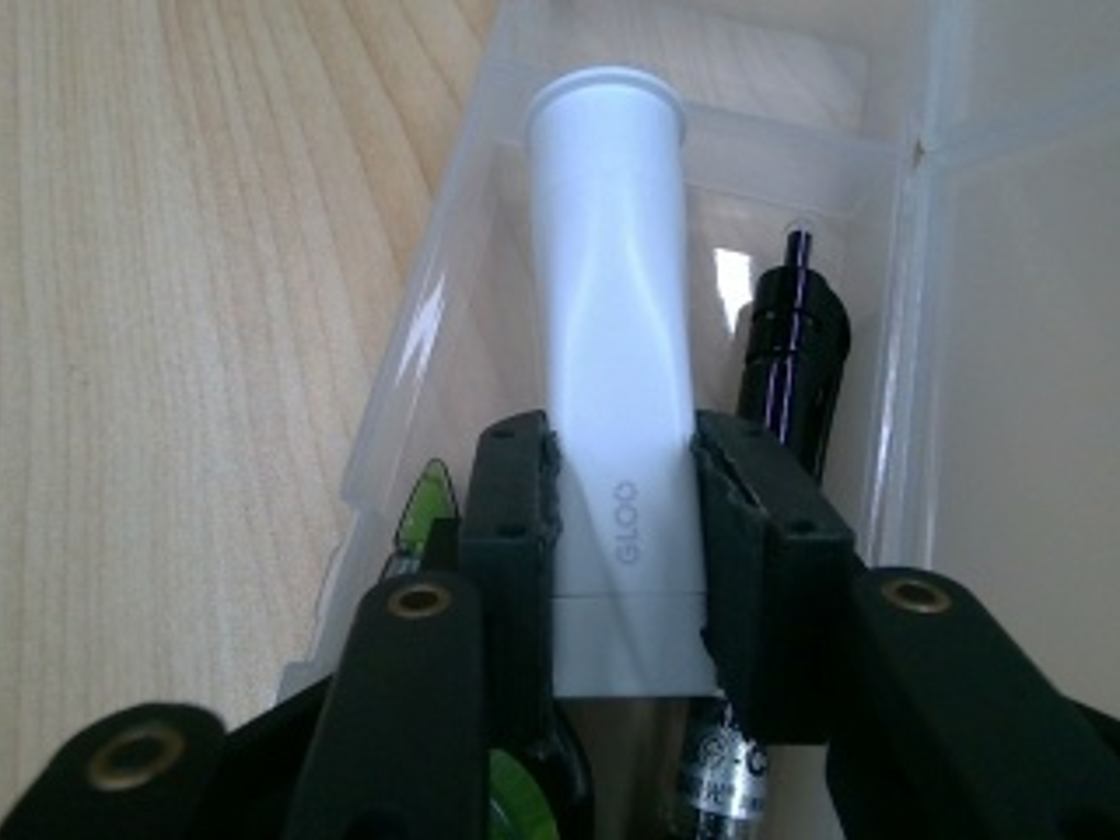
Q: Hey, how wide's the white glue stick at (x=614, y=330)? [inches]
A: I'd say 0.6 in.
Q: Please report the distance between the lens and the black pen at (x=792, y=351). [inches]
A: Somewhere near 4.7 in.
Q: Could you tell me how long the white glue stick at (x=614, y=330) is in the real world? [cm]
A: It measures roughly 7.5 cm.
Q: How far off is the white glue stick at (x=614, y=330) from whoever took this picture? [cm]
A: It's roughly 9.0 cm from the lens.
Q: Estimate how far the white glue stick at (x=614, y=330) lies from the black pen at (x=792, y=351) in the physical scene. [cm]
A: Roughly 4.2 cm.
